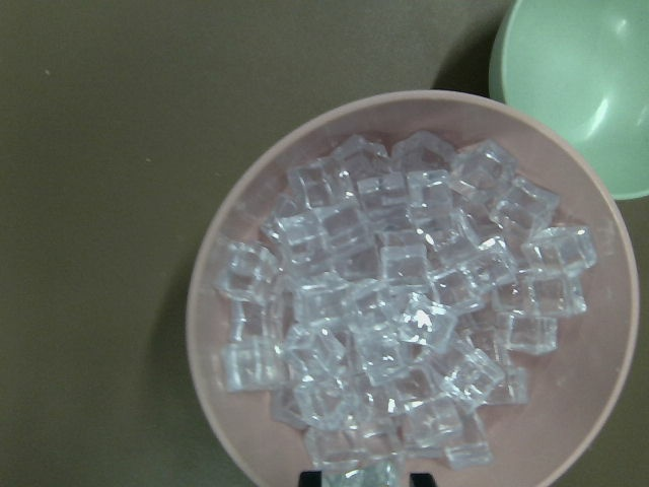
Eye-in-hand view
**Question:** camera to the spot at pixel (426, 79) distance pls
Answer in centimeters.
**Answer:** 28.2 cm.

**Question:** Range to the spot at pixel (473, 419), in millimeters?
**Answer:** 247 mm.

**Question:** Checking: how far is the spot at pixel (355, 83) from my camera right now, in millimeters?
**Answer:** 278 mm.

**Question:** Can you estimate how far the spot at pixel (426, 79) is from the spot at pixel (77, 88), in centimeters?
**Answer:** 20.1 cm.

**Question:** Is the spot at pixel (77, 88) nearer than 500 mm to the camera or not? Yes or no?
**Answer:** Yes.

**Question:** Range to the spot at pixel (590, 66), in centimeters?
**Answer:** 28.7 cm.

